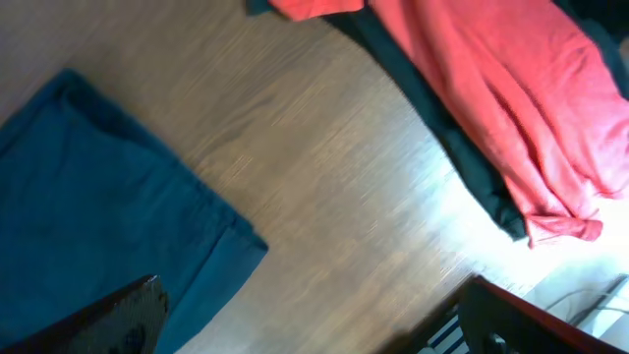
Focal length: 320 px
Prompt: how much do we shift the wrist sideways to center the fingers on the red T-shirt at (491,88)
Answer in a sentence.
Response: It's 0.18 meters to the right.

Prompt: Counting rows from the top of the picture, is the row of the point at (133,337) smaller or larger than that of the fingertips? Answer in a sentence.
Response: The row number is larger for the point at (133,337).

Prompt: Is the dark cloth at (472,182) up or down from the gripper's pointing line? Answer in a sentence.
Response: To aim directly at the dark cloth at (472,182), the end effector must shift, in its own frame, down.

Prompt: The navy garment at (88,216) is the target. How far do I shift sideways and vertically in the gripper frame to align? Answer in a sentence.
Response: Go 0.25 meters to the left and 0.12 meters down.

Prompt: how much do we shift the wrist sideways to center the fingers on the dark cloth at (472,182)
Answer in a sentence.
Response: It's 0.18 meters to the right.

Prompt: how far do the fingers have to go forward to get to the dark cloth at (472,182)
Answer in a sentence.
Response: It's 0.25 meters.

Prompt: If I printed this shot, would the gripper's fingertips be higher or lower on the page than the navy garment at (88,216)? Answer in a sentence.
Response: The gripper's fingertips are lower in the shot.

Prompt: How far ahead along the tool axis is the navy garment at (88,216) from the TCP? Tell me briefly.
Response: 0.23 meters along the approach axis.

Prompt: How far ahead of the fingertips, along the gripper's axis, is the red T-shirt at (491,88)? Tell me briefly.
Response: About 0.26 meters, forward only.

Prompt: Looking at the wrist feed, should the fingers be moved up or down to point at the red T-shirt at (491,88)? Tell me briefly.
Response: Up from the camera's view.

